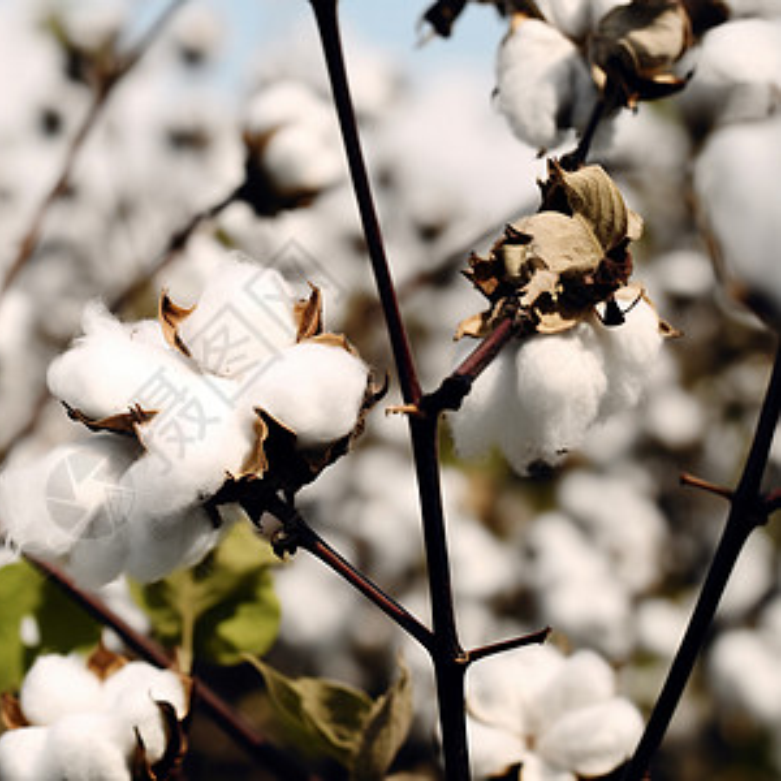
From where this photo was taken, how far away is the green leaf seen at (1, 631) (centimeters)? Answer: It's roughly 47.7 centimeters from the lens.
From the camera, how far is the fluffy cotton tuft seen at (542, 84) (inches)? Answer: Looks like 17.0 inches.
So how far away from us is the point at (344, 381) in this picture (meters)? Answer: 0.353 meters from the camera.
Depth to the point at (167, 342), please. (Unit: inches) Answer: That's 14.8 inches.
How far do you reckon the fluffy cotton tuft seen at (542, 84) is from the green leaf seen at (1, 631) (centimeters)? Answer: Close to 20.7 centimeters.
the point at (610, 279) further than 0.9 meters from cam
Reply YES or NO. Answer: NO
